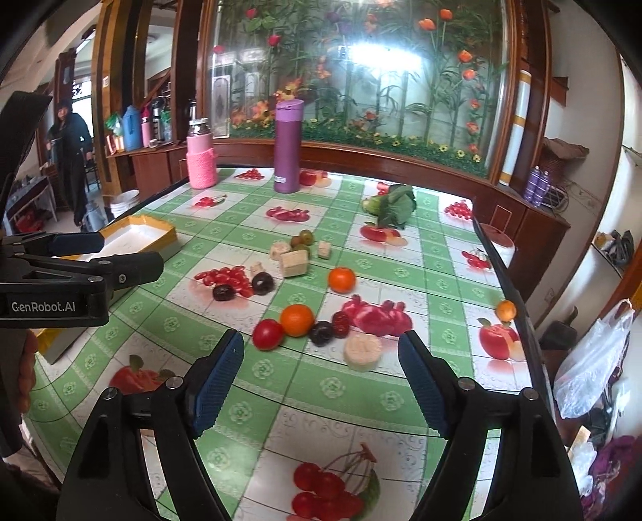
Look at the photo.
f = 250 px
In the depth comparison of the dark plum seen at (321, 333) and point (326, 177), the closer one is the dark plum seen at (321, 333).
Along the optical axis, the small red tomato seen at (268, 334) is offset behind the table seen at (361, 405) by 1.2 inches.
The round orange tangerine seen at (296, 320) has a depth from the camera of 9.4 inches.
